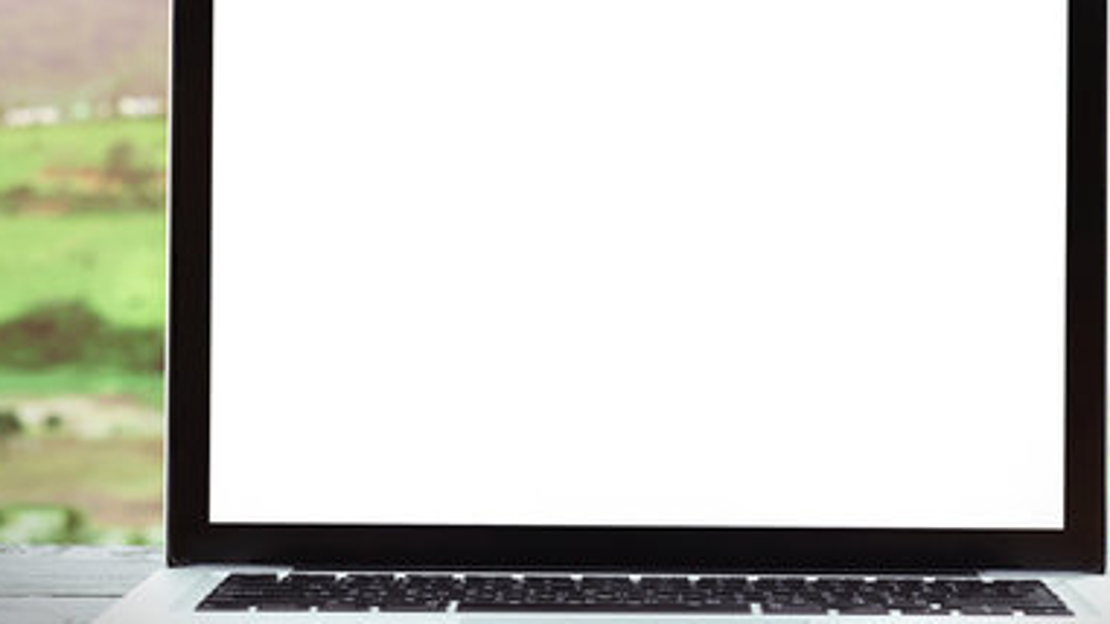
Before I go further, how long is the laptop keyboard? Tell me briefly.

The longest side of the laptop keyboard is approximately 27.1 centimetres.

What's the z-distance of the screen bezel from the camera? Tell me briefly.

Measured from the camera, the screen bezel is 82.6 centimetres away.

